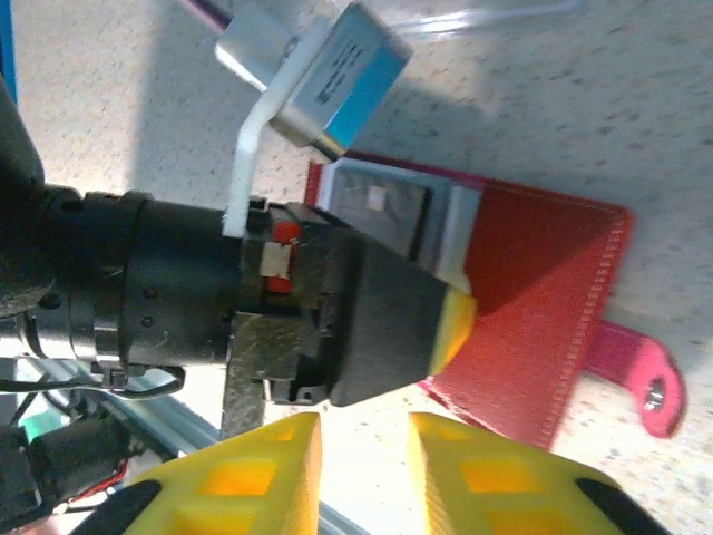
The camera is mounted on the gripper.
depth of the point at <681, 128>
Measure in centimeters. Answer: Depth: 14.6 centimeters.
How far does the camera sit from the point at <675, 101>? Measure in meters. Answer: 0.146 meters or so.
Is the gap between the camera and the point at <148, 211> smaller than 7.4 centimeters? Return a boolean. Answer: false
